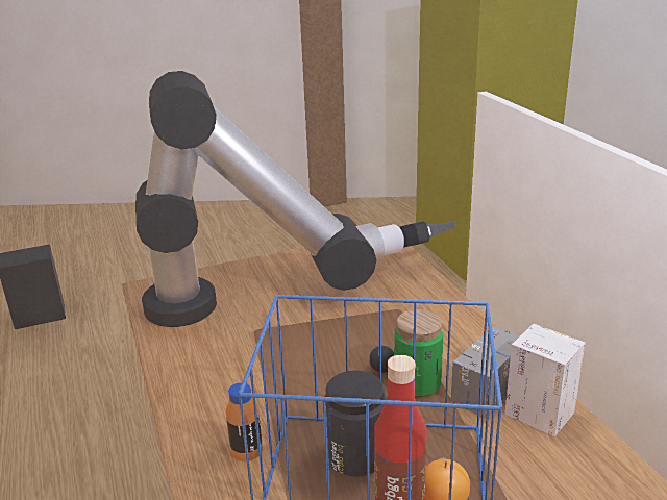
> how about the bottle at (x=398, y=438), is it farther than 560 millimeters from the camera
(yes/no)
yes
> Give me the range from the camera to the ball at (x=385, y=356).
roughly 1118 millimeters
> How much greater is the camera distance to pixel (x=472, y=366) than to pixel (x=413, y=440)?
roughly 229 millimeters
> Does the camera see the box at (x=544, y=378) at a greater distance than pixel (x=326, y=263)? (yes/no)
no
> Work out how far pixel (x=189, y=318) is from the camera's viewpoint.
roughly 1277 millimeters
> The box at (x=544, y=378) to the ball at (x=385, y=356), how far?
roughly 253 millimeters
